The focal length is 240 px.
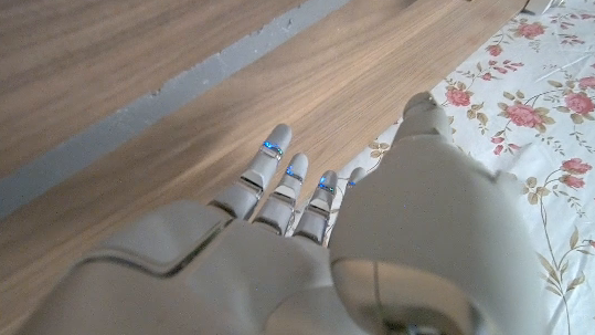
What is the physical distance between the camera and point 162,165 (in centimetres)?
20.0

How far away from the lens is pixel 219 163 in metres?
0.237

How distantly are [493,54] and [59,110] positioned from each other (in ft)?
2.423

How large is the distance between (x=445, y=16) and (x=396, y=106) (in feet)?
0.453

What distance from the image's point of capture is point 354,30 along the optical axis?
25.4cm

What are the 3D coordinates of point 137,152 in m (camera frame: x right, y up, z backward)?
(-0.111, 0.009, -0.182)

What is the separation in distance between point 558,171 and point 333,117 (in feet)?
1.311

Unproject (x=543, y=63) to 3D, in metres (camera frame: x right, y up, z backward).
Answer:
(0.538, 0.209, -0.508)

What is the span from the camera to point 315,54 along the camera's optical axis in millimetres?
238

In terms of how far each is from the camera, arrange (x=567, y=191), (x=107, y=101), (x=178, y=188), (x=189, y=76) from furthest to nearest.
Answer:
(x=567, y=191), (x=178, y=188), (x=189, y=76), (x=107, y=101)

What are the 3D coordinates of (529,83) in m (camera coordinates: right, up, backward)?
(0.484, 0.161, -0.485)

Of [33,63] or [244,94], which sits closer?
[33,63]

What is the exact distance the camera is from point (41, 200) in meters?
0.161

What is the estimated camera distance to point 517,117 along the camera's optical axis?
447 millimetres

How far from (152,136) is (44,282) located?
0.131 meters

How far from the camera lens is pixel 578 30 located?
21.79 inches

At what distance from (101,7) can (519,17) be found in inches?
34.35

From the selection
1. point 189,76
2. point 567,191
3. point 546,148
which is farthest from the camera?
point 546,148

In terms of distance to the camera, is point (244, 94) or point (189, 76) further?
point (244, 94)

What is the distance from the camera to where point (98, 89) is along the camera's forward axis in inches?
5.82

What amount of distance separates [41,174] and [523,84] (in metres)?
0.721

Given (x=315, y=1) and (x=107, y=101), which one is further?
(x=315, y=1)

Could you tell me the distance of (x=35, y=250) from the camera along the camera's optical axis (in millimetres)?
176
